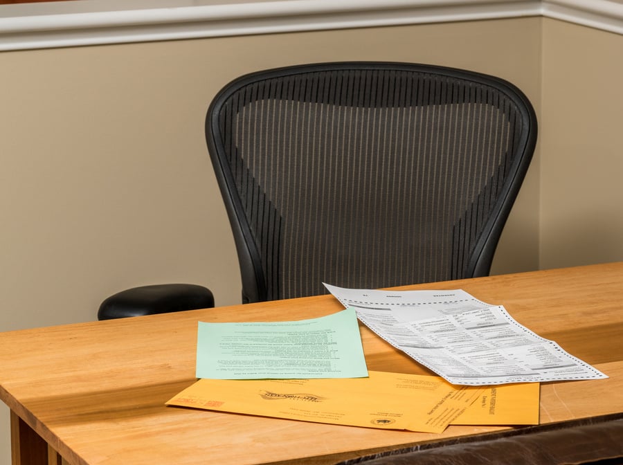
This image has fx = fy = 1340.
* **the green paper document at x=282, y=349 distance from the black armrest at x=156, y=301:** 0.36 m
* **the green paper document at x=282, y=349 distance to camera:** 1.69 m
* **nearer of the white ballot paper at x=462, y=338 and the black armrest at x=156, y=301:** the white ballot paper
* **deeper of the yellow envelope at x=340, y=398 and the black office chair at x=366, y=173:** the black office chair
